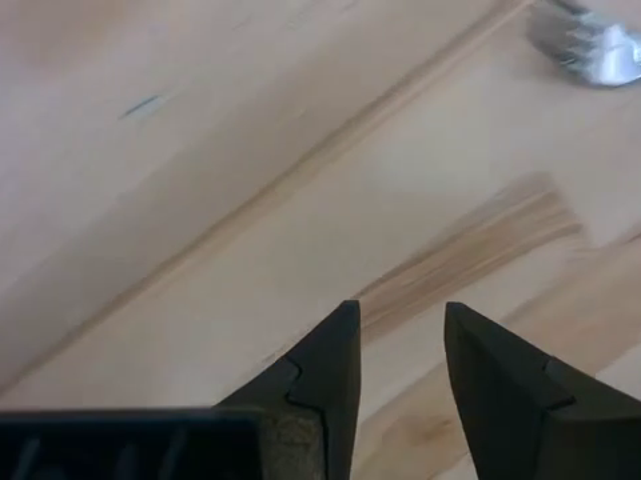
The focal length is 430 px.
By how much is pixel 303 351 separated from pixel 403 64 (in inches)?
4.93

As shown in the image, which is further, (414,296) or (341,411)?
(414,296)

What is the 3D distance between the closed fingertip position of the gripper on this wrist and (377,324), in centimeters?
6.8

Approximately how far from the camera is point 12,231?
0.600ft

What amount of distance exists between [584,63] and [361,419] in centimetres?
16.6

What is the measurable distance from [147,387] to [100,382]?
1.9 centimetres

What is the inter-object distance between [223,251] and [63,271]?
65 millimetres

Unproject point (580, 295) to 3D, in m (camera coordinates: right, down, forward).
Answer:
(0.105, 0.022, 0.164)

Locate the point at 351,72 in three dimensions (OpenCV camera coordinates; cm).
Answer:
(1.2, -6.3, 16.3)

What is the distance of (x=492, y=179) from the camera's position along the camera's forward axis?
0.533 ft

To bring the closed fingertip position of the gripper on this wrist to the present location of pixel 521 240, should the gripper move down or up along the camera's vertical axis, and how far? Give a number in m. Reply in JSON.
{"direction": "up", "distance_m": 0.020}

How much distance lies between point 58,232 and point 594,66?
21.8cm

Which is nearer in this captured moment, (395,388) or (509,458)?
(509,458)

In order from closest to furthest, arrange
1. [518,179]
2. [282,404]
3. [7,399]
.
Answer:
[282,404] < [518,179] < [7,399]

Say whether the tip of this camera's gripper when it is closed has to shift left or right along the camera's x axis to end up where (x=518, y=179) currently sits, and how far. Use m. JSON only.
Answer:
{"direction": "right", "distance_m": 0.056}

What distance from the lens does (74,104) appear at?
0.573ft

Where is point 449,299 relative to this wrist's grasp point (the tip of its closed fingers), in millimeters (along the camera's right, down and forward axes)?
(31, 4, 62)

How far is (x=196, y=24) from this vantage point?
166mm

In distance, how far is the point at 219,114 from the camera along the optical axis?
17.0 centimetres

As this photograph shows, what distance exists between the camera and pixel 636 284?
16.1 cm

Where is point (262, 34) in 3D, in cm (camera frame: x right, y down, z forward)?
(-2.1, -7.7, 16.5)

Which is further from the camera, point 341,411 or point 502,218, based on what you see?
point 502,218

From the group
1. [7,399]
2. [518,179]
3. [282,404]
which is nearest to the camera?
[282,404]

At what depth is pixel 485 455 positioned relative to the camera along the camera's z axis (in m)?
0.08

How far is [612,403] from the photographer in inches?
2.19

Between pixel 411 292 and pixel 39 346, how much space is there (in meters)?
0.15

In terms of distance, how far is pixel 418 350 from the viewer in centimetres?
17.4
